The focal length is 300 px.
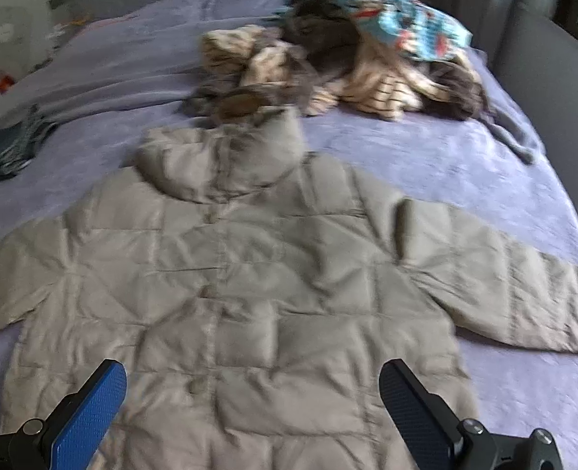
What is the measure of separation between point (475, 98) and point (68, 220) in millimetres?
726

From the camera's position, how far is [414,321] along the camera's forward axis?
271mm

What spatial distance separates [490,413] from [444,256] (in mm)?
196

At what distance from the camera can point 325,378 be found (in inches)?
9.55

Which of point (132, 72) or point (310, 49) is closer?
point (310, 49)

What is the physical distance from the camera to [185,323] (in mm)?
277

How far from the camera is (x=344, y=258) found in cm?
31.4

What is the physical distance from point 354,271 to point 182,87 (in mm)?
518

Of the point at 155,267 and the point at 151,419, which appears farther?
the point at 155,267

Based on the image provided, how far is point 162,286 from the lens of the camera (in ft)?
1.009

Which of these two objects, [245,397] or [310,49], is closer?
[245,397]

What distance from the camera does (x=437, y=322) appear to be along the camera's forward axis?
0.272 m

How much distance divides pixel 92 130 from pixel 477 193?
0.726m

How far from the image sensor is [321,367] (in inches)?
9.76

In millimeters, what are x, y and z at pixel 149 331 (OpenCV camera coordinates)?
(-143, 98, 273)

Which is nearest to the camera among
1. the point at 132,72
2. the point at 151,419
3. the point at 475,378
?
the point at 151,419

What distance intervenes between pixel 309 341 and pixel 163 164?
275 millimetres

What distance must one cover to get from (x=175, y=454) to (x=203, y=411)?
0.050m

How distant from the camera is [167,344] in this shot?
0.263 metres

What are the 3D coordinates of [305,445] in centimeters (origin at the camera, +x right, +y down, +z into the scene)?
(1.9, 17.5, 20.7)

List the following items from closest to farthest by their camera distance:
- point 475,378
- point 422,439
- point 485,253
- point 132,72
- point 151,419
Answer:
point 422,439 → point 151,419 → point 475,378 → point 485,253 → point 132,72

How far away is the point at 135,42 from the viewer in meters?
0.733

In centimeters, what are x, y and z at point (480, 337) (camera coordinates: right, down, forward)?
(23.5, 11.0, 29.0)
